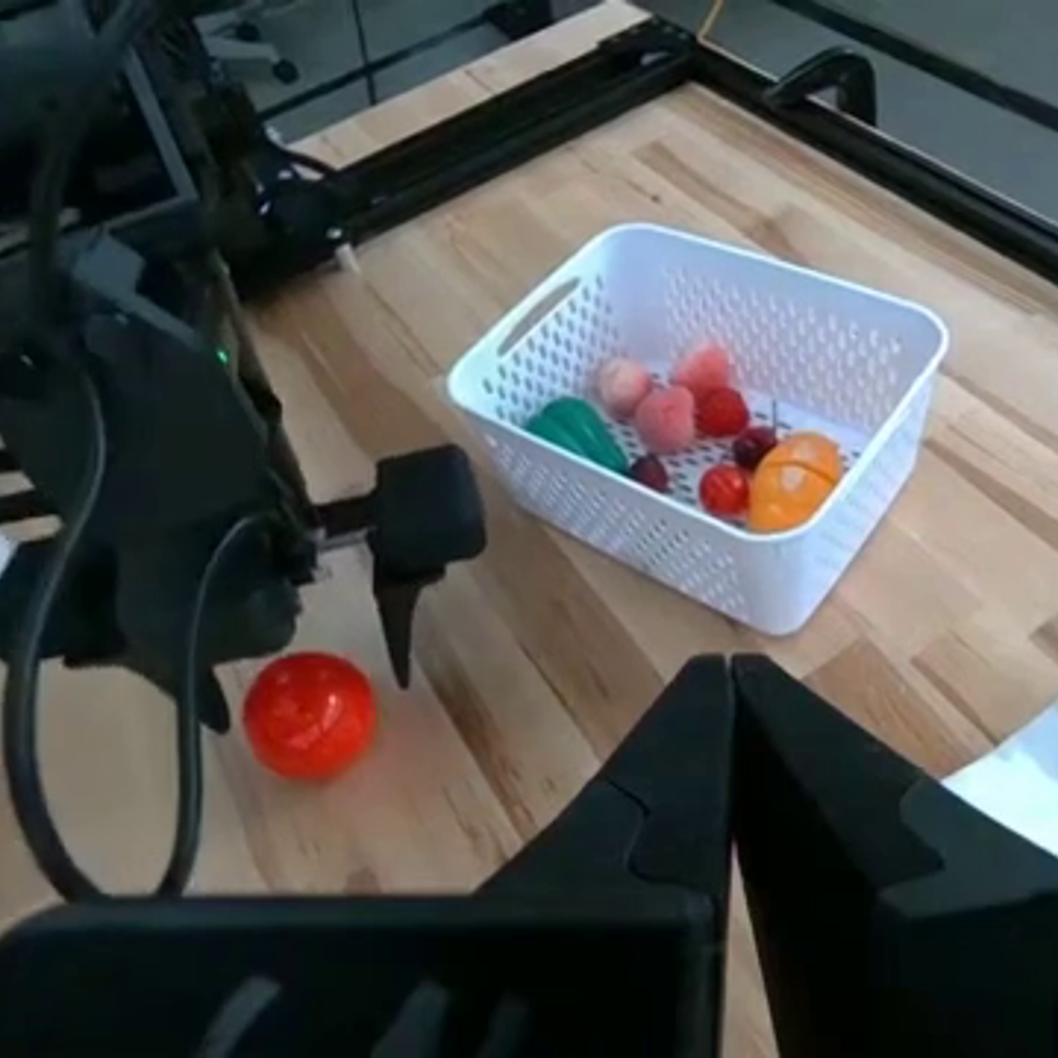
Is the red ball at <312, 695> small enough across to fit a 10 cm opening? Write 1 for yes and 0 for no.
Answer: 1
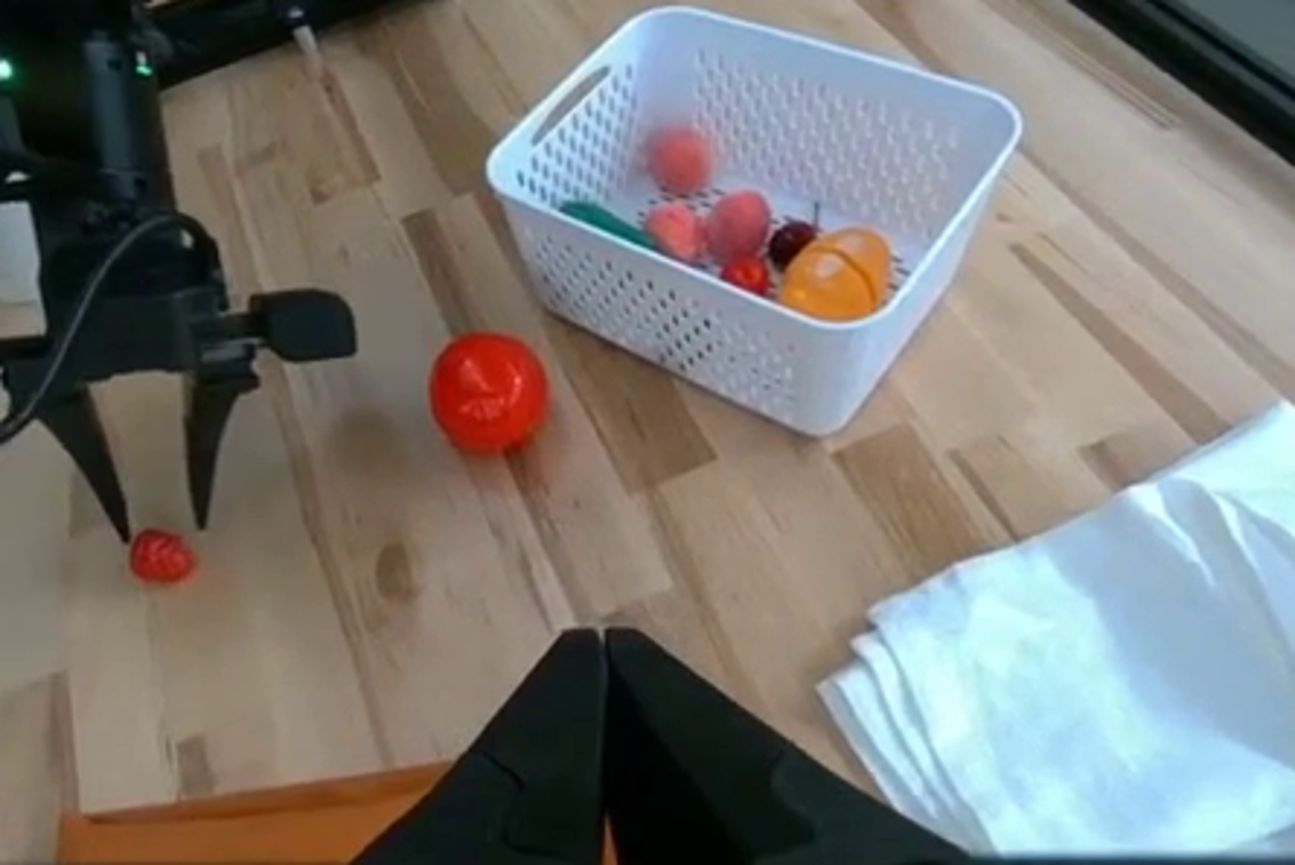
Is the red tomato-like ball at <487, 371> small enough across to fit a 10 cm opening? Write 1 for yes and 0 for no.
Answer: 1
